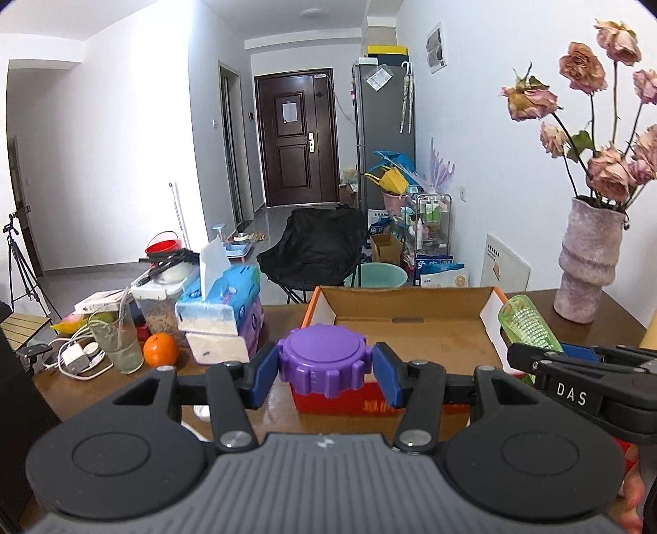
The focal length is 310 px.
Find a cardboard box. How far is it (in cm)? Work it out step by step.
Location: (386, 247)
Edges: (372, 246), (401, 251)
Apparent size = sqrt((401 - 372)^2 + (251 - 246)^2) = 29 px
Physical size: about 22.4 cm
Distance = focal length * physical size / apparent size = 310 * 22.4 / 29 = 239.4 cm
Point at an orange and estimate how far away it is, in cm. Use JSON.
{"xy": [160, 347], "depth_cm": 43.4}
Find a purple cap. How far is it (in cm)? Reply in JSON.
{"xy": [327, 360], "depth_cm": 14.1}
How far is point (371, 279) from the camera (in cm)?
206.1
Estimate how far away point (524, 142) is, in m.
0.972
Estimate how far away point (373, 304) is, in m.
0.539
